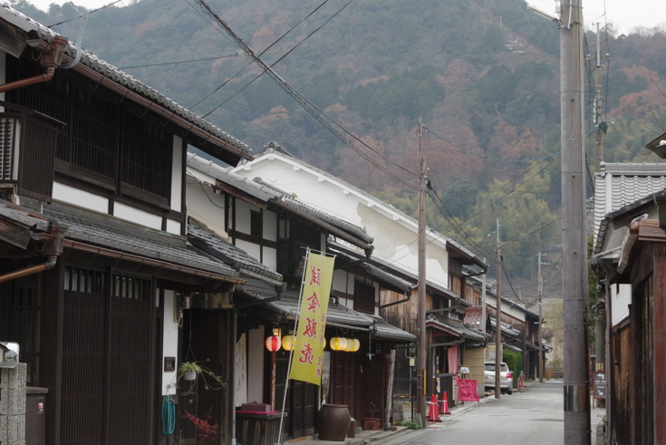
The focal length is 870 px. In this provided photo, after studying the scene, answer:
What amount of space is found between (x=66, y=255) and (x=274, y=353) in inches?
422

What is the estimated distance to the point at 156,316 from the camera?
1413 centimetres

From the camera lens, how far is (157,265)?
1216cm

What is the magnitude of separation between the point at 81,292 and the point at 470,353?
46581mm

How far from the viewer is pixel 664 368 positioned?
946 cm

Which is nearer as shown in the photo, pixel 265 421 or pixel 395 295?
pixel 265 421

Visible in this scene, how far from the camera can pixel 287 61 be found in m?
77.1

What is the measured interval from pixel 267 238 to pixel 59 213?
10179mm

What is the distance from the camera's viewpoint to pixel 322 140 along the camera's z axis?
2850 inches

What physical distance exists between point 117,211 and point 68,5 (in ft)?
113

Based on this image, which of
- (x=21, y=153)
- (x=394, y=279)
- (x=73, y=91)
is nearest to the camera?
(x=21, y=153)

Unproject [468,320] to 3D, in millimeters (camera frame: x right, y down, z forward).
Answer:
(8867, 6387, 56890)

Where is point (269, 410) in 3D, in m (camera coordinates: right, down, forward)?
(-1.39, 4.10, 19.07)

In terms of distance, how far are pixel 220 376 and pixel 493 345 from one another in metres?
49.3

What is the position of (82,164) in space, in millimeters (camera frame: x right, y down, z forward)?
(-3493, -809, 12230)

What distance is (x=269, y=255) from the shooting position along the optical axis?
21.3m

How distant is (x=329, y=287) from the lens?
18.4 meters

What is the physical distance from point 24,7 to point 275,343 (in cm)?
4039

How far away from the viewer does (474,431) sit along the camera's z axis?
93.0ft

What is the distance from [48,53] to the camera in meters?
9.82

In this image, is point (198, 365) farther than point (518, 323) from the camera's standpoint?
No

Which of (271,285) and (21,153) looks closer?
(21,153)

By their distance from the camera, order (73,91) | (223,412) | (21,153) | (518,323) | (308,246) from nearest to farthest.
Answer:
1. (21,153)
2. (73,91)
3. (223,412)
4. (308,246)
5. (518,323)
